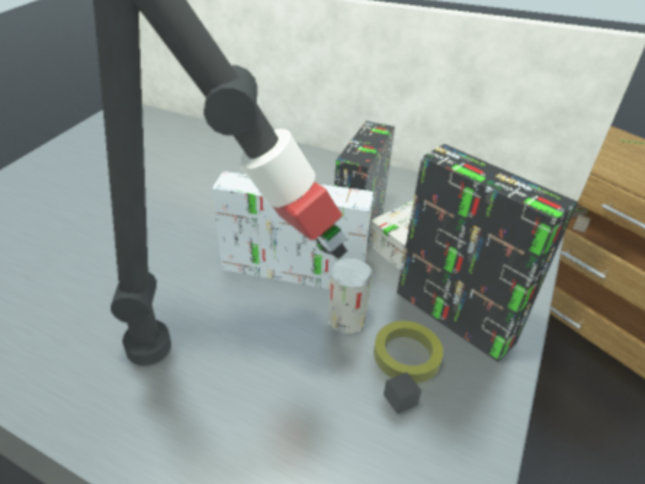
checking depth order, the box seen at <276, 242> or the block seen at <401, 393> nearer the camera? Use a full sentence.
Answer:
The nearer to the camera, of the box seen at <276, 242> and the block seen at <401, 393>, is the block.
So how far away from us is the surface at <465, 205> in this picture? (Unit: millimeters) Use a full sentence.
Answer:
The estimated depth of the surface at <465, 205> from the camera is 782 mm.
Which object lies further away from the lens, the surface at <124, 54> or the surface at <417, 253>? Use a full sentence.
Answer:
Between the surface at <417, 253> and the surface at <124, 54>, the one that lies farther from the camera is the surface at <417, 253>.
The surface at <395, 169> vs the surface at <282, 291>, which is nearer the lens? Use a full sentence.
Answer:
The nearer to the camera, of the surface at <395, 169> and the surface at <282, 291>, is the surface at <282, 291>.
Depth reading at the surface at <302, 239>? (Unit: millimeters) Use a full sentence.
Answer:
Seen from the camera, the surface at <302, 239> lies at a depth of 922 mm.
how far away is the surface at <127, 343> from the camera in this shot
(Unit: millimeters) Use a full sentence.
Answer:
The surface at <127, 343> appears at a camera distance of 824 mm.
